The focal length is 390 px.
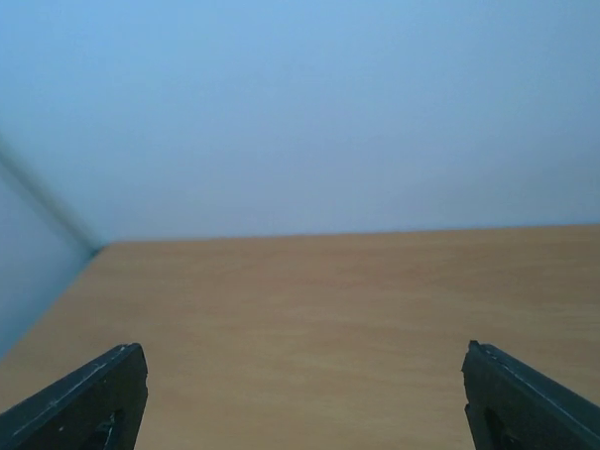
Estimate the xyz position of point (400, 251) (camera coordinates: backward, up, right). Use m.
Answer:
(-0.487, -0.033, 0.125)

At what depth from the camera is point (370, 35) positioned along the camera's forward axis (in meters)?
0.37

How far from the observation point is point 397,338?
0.40 m

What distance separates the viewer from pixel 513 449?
0.256 feet

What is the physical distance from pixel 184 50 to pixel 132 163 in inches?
10.05

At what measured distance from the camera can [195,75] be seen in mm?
471

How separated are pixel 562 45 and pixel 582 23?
0.73 inches

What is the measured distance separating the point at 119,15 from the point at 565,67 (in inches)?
18.29

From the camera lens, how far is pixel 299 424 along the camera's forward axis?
369 mm

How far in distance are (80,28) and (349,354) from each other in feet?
1.65

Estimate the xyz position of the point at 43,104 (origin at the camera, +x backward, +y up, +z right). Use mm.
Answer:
(-612, 190, -406)

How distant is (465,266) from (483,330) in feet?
0.28

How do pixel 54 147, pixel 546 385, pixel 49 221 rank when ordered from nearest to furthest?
pixel 546 385
pixel 54 147
pixel 49 221

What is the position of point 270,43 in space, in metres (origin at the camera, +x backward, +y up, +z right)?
(-0.408, 0.191, -0.031)

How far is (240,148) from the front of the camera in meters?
0.53

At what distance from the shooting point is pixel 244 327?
19.46 inches

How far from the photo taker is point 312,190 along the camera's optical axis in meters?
0.54

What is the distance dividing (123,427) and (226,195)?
1.763 feet

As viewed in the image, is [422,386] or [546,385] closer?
[546,385]

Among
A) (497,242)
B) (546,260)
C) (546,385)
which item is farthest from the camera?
(497,242)

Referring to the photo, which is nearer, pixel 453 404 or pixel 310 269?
pixel 453 404

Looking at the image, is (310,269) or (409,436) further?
(310,269)

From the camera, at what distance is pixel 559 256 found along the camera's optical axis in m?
0.39
